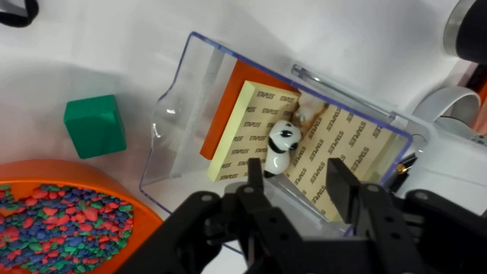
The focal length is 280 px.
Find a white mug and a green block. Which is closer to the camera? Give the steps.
White mug: at (449, 102), depth ≈ 31.4 cm
Green block: at (94, 126), depth ≈ 17.6 cm
Depths: 17.6 < 31.4
Closer to the camera: green block
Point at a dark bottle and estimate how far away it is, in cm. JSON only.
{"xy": [470, 32], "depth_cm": 27.0}
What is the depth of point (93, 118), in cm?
17.3
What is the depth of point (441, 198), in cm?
11.8
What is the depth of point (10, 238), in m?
0.204
